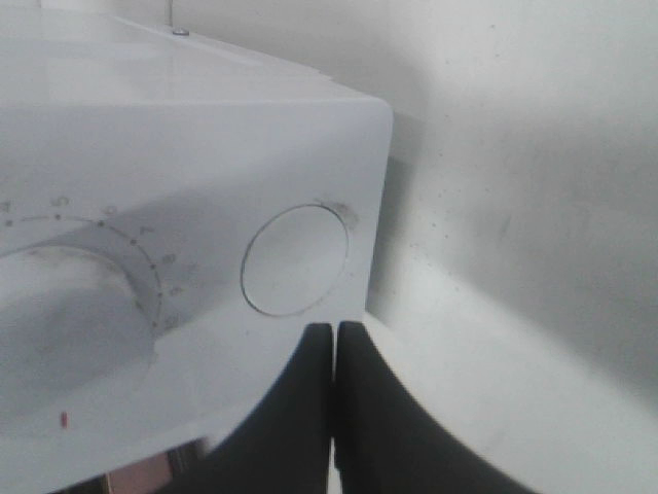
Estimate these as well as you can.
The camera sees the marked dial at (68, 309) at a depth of 9.7 cm.
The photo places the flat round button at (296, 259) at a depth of 14.5 cm.
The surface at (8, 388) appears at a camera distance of 9.7 cm.
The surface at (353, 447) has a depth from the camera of 8.0 cm.
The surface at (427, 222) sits 16.5 cm from the camera.
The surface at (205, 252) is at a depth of 12.8 cm.
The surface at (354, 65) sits 18.5 cm from the camera.
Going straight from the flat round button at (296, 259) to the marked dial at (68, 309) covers 6.2 cm.
